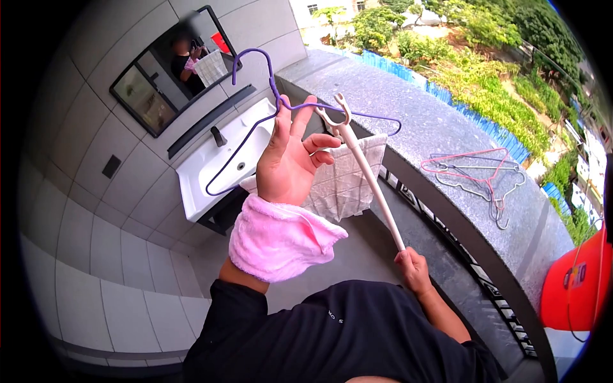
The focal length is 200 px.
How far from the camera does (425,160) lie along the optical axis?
1.880 feet

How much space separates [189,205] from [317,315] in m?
1.042

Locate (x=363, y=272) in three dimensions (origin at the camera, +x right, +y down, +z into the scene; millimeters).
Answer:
(374, 594, 1497)

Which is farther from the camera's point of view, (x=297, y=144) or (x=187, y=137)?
(x=187, y=137)

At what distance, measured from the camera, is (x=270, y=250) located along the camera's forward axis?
0.977 ft

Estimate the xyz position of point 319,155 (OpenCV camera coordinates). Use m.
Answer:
(0.002, -0.065, 0.284)

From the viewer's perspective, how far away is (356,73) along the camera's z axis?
2.831 feet

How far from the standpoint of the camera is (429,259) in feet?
3.454

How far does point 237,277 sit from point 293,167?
223mm

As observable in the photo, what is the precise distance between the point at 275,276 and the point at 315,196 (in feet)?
0.840

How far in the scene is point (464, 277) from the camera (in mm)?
927

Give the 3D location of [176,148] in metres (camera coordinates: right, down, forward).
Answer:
(-0.886, -0.318, 0.968)

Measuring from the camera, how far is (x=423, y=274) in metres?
0.392

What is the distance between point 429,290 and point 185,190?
4.295ft

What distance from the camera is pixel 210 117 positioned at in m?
0.998

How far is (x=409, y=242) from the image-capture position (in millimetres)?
1141

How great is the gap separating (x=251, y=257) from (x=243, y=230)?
4.3 cm

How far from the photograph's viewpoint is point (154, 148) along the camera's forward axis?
87.2 centimetres

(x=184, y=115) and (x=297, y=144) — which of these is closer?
(x=297, y=144)

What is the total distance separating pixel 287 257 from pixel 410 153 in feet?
1.700
